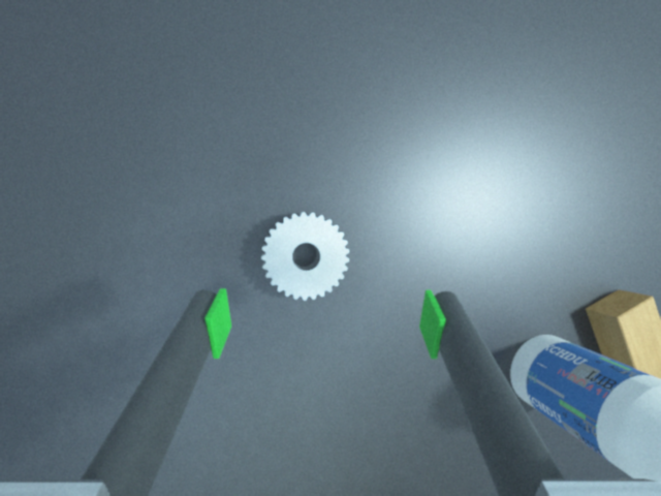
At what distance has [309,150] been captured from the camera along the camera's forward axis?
0.666 feet

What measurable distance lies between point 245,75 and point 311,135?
0.050 metres

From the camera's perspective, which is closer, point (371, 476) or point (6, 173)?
point (6, 173)

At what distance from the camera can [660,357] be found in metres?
0.233

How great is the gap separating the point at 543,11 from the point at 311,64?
0.530 ft

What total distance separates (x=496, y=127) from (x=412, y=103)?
0.060m

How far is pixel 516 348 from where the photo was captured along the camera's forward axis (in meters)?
0.240

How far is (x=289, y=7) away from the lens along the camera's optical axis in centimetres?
19.4

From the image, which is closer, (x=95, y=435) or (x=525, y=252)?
(x=95, y=435)

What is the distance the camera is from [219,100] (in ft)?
0.629

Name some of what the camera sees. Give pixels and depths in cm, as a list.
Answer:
- block (628, 330): 22.6 cm
- gear (314, 272): 19.2 cm
- bottle (594, 401): 18.1 cm

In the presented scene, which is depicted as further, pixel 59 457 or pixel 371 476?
pixel 371 476

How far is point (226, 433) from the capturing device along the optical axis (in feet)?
0.683

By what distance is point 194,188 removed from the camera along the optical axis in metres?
0.193

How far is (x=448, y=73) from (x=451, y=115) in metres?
0.026

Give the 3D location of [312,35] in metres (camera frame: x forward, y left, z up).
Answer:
(0.198, 0.011, 0.125)

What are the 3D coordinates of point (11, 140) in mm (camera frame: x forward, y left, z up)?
(176, 167, 57)

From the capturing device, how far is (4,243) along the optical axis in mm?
179
